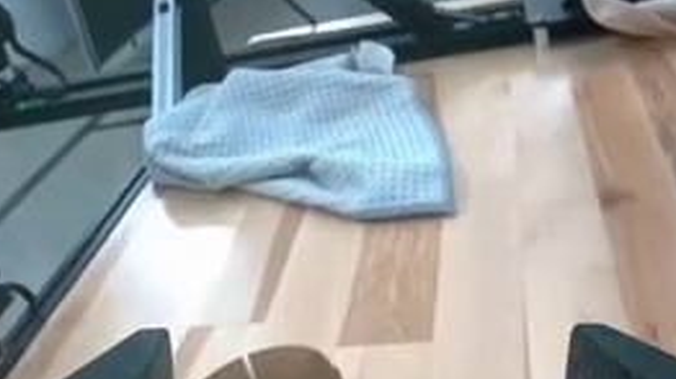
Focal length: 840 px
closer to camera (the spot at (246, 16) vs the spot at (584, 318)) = the spot at (584, 318)
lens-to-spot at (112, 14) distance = 389 centimetres
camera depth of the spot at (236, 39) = 82 centimetres
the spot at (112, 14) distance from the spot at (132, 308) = 364 centimetres
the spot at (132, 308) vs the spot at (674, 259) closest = the spot at (674, 259)
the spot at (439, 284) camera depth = 44 centimetres
